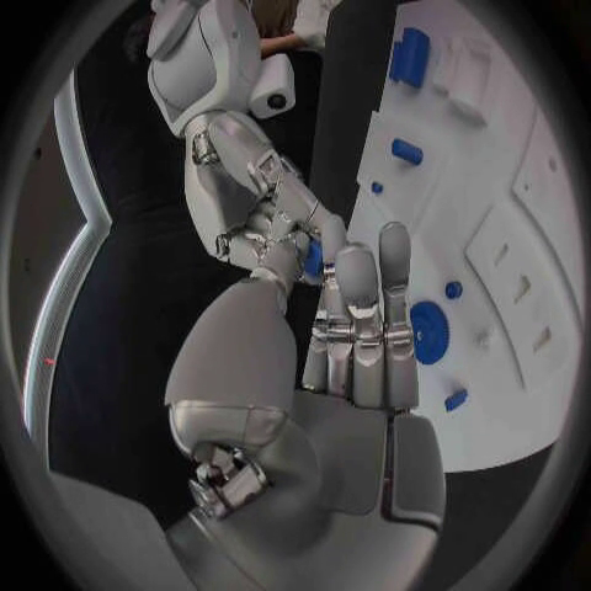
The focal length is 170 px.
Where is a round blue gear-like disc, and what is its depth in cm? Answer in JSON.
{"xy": [430, 323], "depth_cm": 15.6}
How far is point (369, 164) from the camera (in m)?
0.223
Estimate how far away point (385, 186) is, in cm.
20.3
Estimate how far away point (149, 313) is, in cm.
60.9
